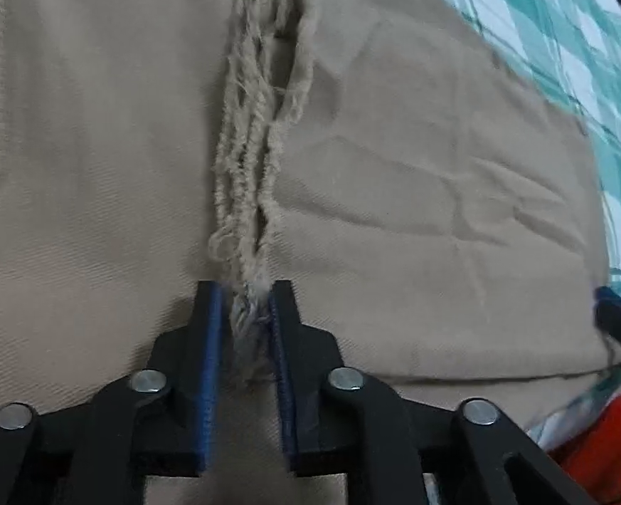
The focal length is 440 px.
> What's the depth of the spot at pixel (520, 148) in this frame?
about 24.7 cm
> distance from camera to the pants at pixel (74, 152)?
about 11.0 cm
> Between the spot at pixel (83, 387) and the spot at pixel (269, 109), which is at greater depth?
the spot at pixel (269, 109)
